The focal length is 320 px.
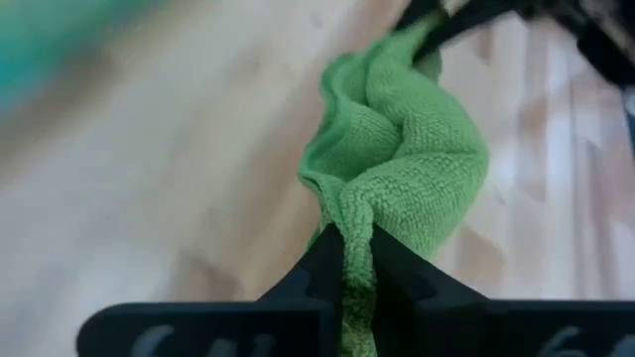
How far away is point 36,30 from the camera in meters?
0.170

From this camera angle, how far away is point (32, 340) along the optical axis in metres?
0.134

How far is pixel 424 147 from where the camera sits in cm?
12.2

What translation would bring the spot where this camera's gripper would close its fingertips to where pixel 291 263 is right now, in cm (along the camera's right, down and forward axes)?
(-2.7, 2.9, 8.0)

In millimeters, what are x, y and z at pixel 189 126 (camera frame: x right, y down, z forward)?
(-83, -35, 202)

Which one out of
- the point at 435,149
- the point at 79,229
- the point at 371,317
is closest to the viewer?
the point at 371,317

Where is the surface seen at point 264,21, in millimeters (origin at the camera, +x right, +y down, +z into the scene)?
(-47, -134, 267)

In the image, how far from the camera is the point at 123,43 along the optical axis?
209 mm

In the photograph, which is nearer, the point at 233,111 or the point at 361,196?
the point at 361,196

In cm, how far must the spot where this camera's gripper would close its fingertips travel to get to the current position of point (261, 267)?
8.9

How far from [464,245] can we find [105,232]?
0.775 ft

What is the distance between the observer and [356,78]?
149mm

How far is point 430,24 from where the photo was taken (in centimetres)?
15.1

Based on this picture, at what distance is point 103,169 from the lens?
0.566ft

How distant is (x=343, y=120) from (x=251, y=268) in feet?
0.329

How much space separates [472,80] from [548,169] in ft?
0.398

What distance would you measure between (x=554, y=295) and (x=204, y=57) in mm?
329

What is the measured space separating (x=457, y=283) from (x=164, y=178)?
168 millimetres

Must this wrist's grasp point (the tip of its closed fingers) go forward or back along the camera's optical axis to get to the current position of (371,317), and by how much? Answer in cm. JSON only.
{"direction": "back", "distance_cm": 2.5}

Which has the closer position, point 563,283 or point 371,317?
point 371,317

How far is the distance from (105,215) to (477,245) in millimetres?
251

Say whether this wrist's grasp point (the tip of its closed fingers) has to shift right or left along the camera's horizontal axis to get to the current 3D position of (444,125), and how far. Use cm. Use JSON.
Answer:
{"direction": "right", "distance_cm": 3.8}

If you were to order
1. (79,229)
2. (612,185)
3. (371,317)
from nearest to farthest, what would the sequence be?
(371,317) < (79,229) < (612,185)

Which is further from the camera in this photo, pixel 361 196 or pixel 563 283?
pixel 563 283

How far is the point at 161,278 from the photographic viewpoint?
161 millimetres

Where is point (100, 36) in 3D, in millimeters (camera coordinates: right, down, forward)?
(-142, -94, 205)

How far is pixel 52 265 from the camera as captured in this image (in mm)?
147
